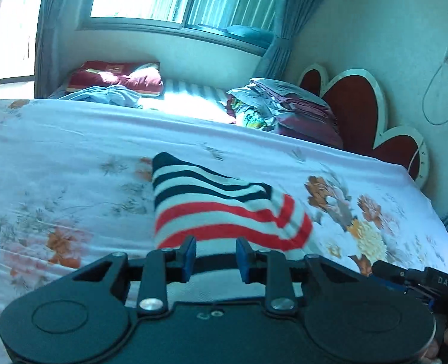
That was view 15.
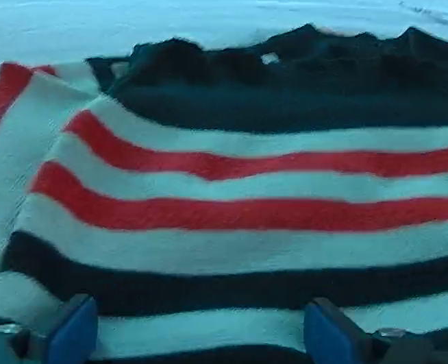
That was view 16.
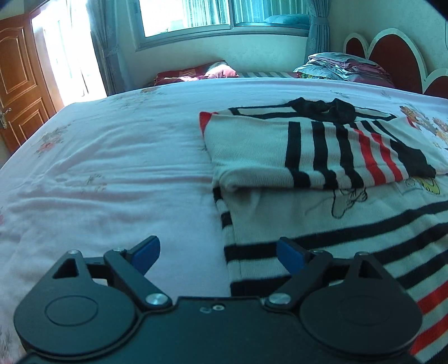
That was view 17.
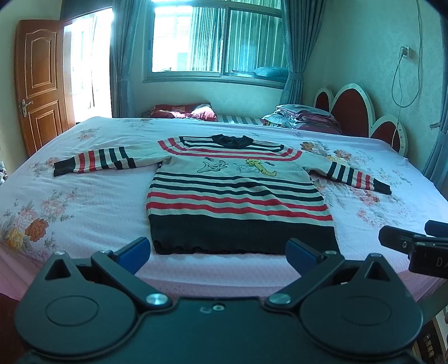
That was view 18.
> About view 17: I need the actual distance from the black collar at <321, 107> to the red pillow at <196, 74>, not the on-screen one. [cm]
The real-world distance between the black collar at <321, 107> and the red pillow at <196, 74> is approximately 138.0 centimeters.
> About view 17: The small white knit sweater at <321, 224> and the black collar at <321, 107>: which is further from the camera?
Seen from the camera, of the small white knit sweater at <321, 224> and the black collar at <321, 107> the further one is the black collar.
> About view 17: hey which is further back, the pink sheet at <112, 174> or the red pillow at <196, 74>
Of the pink sheet at <112, 174> and the red pillow at <196, 74>, the camera is farther from the red pillow.
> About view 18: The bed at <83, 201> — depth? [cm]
Seen from the camera, the bed at <83, 201> lies at a depth of 41.9 centimeters.
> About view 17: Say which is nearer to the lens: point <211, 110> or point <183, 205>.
Between point <211, 110> and point <183, 205>, the lens is nearest to point <183, 205>.
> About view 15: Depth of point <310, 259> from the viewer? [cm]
In camera coordinates, point <310, 259> has a depth of 9.0 centimeters.
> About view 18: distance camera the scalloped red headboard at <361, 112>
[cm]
The scalloped red headboard at <361, 112> lies at roughly 138.5 centimeters from the camera.
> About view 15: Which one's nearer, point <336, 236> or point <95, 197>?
Looking at point <336, 236> and point <95, 197>, what sits nearer the lens is point <95, 197>.
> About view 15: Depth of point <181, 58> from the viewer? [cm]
Measured from the camera, point <181, 58> is 159.9 centimeters away.
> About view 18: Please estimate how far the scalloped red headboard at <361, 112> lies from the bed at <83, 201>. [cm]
The scalloped red headboard at <361, 112> and the bed at <83, 201> sit about 193.7 centimeters from each other.
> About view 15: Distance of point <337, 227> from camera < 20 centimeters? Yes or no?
No
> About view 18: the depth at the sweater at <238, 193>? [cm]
Along the camera's viewing axis, the sweater at <238, 193> is 49.6 centimeters out.
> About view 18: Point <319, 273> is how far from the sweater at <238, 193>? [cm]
Measured point to point, the sweater at <238, 193> and point <319, 273> are 42.3 centimeters apart.
